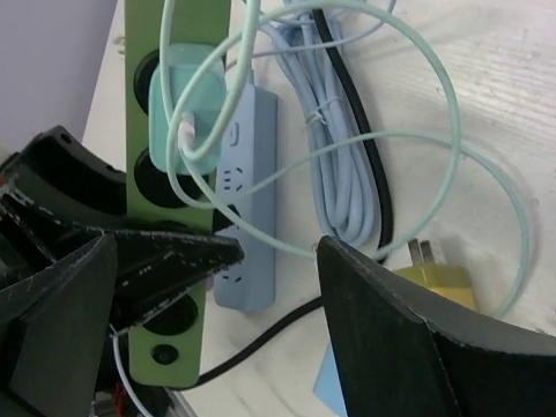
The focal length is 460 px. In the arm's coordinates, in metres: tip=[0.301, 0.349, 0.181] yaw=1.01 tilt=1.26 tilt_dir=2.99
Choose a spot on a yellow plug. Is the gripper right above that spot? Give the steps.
Yellow plug: at (446, 280)
Spot straight below the gripper: (430, 258)
Error right in the picture ≈ 0.012 m
Error up in the picture ≈ -0.012 m
Picture right, in the arm's axes = (cos(yaw), sin(yaw)) = (cos(1.01), sin(1.01)) = (0.532, 0.847)
Picture up, in the arm's axes = (-sin(yaw), cos(yaw)) = (-0.847, 0.532)
Move = error right · picture right + error up · picture up = 0.012 · (0.532, 0.847) + (-0.012) · (-0.847, 0.532) = (0.017, 0.004) m
Target = tip + move = (0.301, 0.349) + (0.017, 0.004) = (0.318, 0.353) m
Length of the move = √(0.017² + 0.004²) = 0.017 m
Lined up (within 0.02 m)? 0.017 < 0.02, so yes
